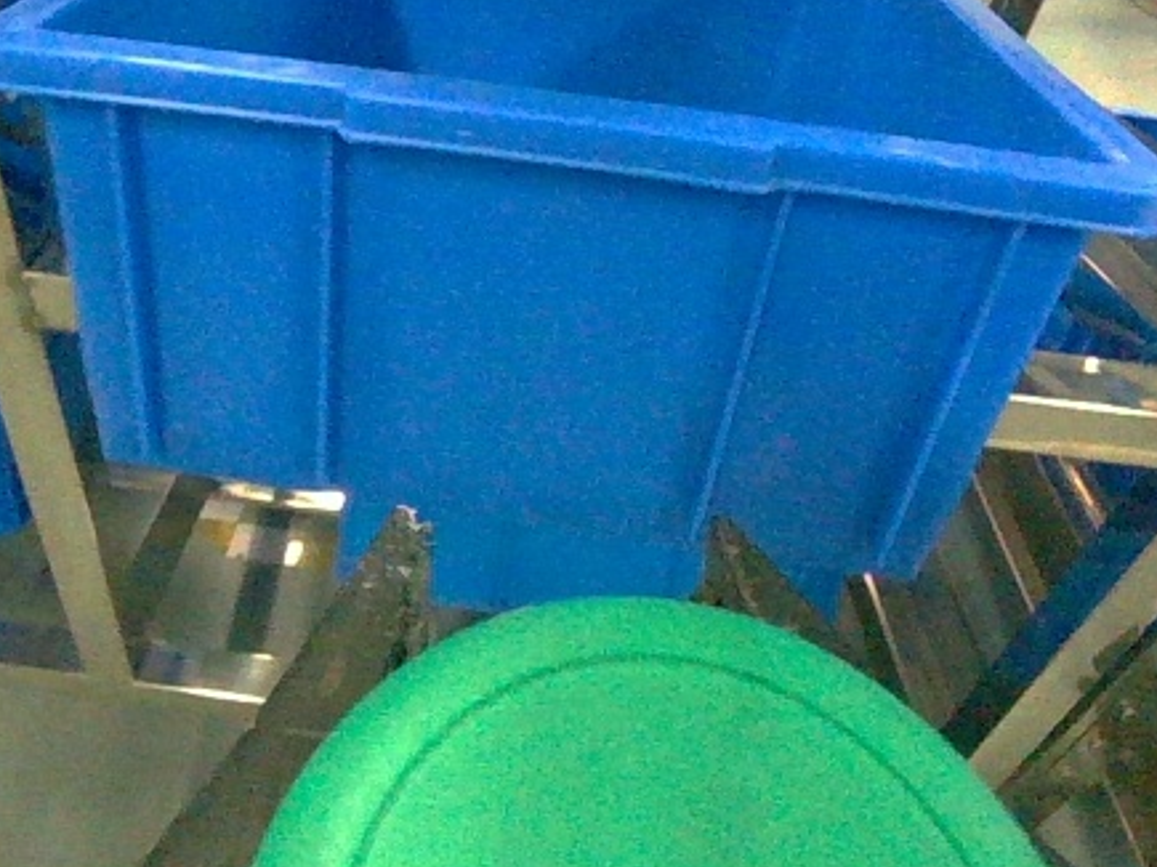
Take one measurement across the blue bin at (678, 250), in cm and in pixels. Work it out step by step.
Real span ~ 31.0 cm
Endpoints: (57, 178), (1058, 294)
Span in pixels = sqrt((1058 - 57)**2 + (294 - 178)**2) = 1008 px
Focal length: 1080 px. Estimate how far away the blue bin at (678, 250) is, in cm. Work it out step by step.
Distance = focal length * real span / span in pixels = 1080 * 31.0 / 1008 = 33.2 cm
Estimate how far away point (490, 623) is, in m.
0.08
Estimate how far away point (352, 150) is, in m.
0.32
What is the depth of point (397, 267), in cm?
33.7
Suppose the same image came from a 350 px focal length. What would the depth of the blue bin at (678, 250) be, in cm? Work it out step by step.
Distance = focal length * real span / span in pixels = 350 * 31.0 / 1008 = 10.8 cm
